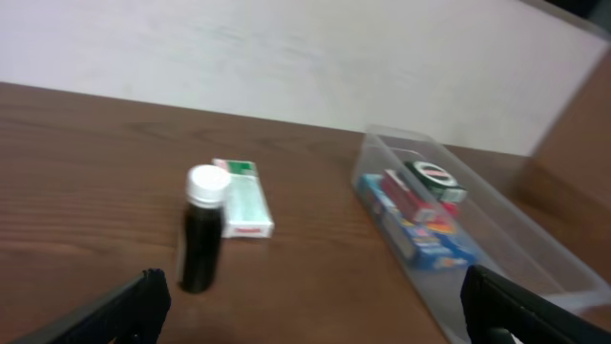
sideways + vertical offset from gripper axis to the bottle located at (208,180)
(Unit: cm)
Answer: 7.3 left, then 3.3 down
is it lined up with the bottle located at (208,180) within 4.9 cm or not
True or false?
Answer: False.
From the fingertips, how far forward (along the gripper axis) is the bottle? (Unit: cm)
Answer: 13.1
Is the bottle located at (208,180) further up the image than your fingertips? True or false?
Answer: True.
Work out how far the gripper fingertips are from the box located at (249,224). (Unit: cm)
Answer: 24.3
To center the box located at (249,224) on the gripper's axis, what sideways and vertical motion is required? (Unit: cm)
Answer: 6.2 left, then 12.2 down
